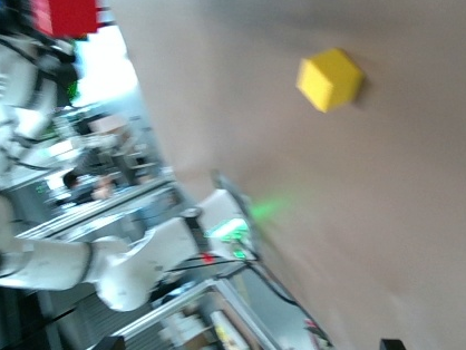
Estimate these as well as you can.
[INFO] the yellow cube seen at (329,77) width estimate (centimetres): 6.6
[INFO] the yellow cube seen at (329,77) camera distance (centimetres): 49.6
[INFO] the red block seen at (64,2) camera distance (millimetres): 438
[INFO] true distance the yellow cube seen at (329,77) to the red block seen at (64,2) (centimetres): 29.0
